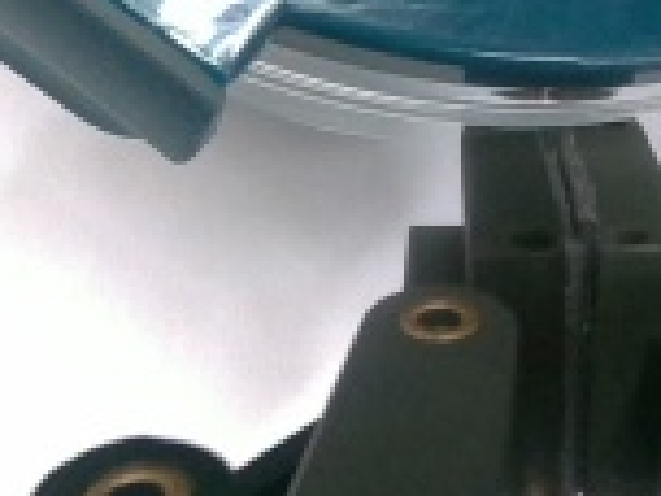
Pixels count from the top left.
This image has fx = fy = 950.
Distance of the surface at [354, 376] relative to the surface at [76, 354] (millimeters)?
74 millimeters

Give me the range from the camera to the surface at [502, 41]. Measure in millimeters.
The camera is 73 millimeters from the surface at [502, 41].

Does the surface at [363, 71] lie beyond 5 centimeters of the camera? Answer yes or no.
yes

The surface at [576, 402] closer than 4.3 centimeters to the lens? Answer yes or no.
no

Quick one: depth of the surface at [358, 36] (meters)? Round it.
It's about 0.07 meters away.

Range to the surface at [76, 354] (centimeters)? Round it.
It's about 14 centimeters away.

